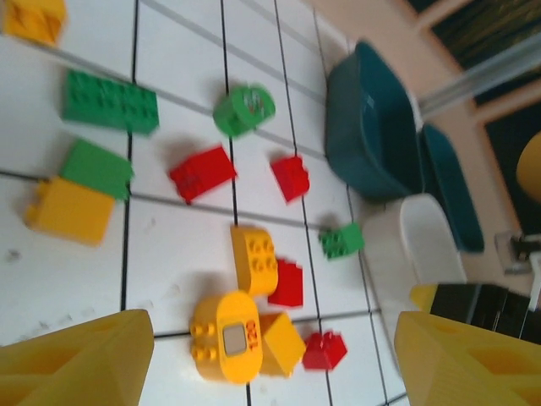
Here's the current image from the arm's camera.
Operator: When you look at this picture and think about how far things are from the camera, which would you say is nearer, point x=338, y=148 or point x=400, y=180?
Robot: Point x=338, y=148.
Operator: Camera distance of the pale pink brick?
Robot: There isn't a pale pink brick in this view.
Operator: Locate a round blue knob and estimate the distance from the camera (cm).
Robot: I can't spot any round blue knob.
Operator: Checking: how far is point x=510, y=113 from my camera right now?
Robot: 73.2 centimetres.
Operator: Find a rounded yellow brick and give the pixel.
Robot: x=226, y=336
